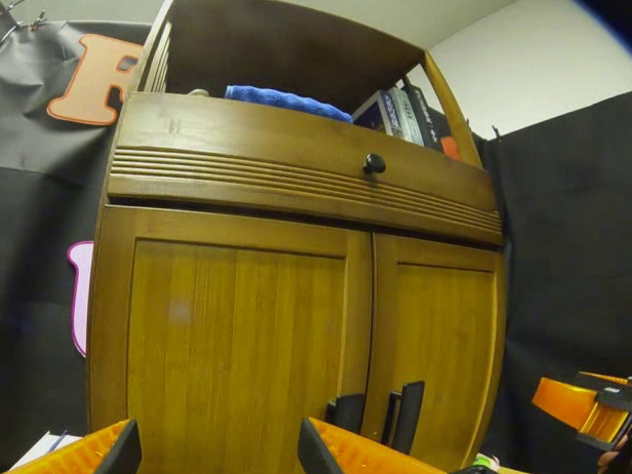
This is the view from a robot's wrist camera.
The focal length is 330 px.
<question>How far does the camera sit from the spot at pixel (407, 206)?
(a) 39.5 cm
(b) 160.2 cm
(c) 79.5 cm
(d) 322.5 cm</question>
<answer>a</answer>
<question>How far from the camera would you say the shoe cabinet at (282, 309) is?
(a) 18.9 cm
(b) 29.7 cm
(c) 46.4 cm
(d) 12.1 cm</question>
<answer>b</answer>
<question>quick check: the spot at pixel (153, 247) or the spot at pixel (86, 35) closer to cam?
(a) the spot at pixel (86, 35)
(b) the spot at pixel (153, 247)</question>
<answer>b</answer>
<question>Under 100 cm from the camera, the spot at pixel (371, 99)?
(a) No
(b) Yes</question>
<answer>b</answer>
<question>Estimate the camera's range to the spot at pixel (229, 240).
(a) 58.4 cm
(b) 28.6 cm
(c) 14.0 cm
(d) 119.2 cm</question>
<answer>b</answer>
